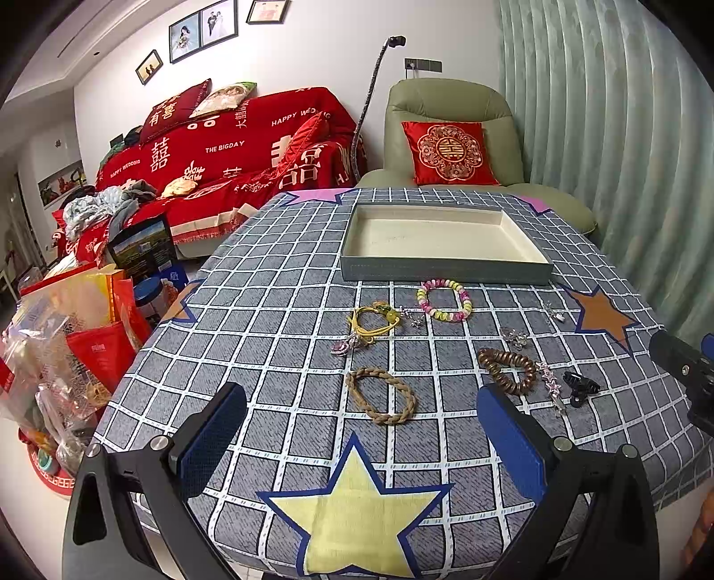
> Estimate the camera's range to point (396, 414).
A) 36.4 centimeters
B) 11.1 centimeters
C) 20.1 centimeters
C
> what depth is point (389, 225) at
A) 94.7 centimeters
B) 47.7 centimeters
B
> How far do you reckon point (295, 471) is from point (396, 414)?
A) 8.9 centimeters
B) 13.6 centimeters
A
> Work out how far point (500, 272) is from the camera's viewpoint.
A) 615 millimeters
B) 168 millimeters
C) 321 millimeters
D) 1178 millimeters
C
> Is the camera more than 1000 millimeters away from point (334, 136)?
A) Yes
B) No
A
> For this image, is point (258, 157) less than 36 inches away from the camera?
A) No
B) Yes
A
